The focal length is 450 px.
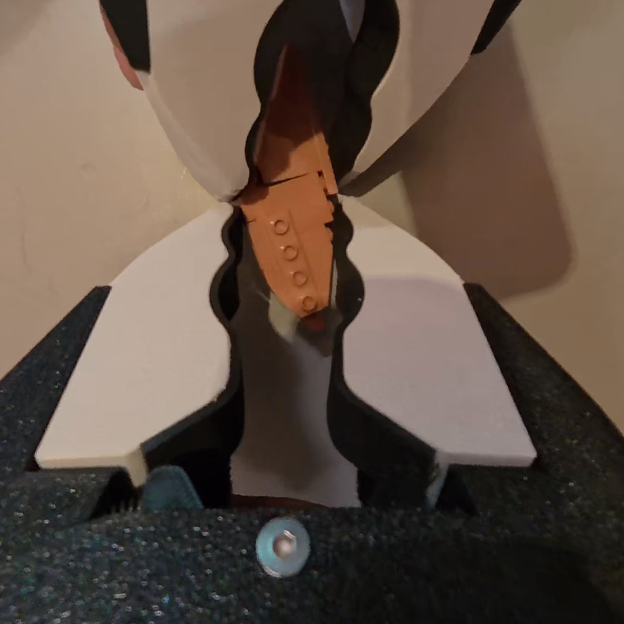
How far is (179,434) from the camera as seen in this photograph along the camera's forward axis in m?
0.07

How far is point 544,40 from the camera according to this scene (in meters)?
0.14

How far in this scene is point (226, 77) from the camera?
8.5cm

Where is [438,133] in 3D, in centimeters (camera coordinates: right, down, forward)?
(4.2, -6.1, 14.7)

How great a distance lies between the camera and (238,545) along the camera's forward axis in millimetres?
54

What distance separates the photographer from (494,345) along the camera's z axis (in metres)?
0.08

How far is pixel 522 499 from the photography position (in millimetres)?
64

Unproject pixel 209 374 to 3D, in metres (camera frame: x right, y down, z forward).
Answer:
(-0.017, 0.009, 0.076)

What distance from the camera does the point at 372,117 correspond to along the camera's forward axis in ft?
0.35

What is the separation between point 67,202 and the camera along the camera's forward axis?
0.480 feet

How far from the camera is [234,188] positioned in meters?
0.12

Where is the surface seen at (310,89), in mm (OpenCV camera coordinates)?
(-1, -76, 143)
